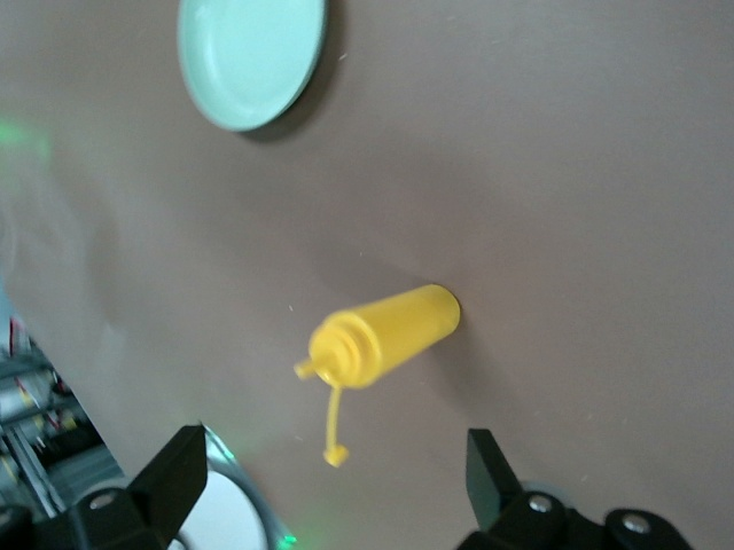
Q: Please compare the yellow bottle located at (384, 337) and the point at (391, 101) and say which is nearer to the camera. Use a full sentence.
A: In this photo, of the yellow bottle located at (384, 337) and the point at (391, 101), the one closer to the camera is the yellow bottle located at (384, 337).
Q: For this image, determine the depth of the point at (289, 141). Use cm. Tell me briefly.
A: From the lens, the point at (289, 141) is about 45.1cm away.
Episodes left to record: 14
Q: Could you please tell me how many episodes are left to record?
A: 14 episodes
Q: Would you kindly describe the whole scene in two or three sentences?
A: The camera looks down at a smooth grey-brown surface holding a yellow squeeze bottle with its cap hanging from a strap, and a light mint plate cut off by the top edge. Black gripper parts reach in from the bottom, near a partly visible round white item and some green light. At the lower left, past the edge of the surface, there is a cluttered background.
Q: What distance is the point at (702, 227) from the camera at? Use cm. Use a full sentence.
A: In camera coordinates, the point at (702, 227) has a depth of 27.6cm.
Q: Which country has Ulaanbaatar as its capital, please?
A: Mongolia
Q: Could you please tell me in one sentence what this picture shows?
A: A yellow squeeze bottle lies on its side on a plain grey-brown surface, with a mint-coloured plate partly in view and dark gripper fingers at the bottom edge.
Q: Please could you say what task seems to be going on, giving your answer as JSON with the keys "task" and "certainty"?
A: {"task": "possibly getting ready to pick up or move an item on the surface", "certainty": "low, as nothing is being held yet"}
